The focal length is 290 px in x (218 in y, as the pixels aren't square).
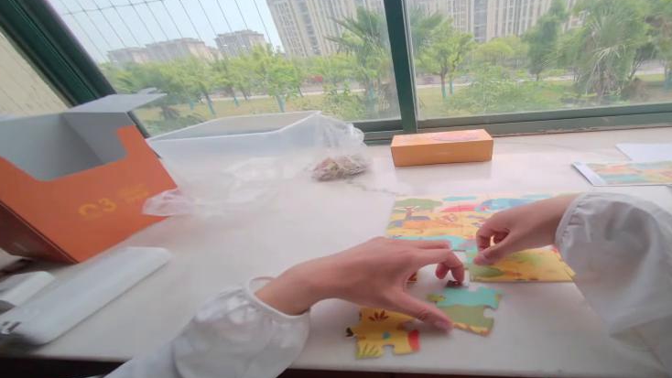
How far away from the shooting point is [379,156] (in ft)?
2.434

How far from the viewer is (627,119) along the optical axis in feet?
2.080

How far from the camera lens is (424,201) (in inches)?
18.46

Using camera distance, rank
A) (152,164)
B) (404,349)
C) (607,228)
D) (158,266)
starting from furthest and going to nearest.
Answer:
(152,164) > (158,266) > (404,349) > (607,228)

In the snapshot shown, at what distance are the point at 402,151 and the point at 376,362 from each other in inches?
20.23

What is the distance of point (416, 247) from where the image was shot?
10.82 inches

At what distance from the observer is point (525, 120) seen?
2.338 feet

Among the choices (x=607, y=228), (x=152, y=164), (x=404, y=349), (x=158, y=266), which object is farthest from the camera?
(x=152, y=164)

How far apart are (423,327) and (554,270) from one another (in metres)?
0.158

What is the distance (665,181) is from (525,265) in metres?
0.371

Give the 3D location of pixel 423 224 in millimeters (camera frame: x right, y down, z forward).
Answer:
(127, 68, 400)

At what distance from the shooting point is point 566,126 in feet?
2.262

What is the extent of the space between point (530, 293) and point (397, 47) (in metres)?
0.718

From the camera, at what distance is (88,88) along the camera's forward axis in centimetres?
101.0

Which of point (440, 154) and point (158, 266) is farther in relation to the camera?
point (440, 154)

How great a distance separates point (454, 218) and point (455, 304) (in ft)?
0.584

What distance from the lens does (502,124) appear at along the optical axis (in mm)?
733

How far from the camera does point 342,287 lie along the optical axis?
0.252 m

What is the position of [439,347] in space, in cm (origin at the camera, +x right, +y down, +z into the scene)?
(8.4, 17.5, 21.8)

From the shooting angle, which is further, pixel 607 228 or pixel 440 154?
pixel 440 154

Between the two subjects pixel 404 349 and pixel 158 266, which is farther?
pixel 158 266

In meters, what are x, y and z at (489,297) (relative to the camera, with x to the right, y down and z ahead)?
(0.148, 0.142, 0.249)

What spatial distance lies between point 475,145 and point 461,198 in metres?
0.217
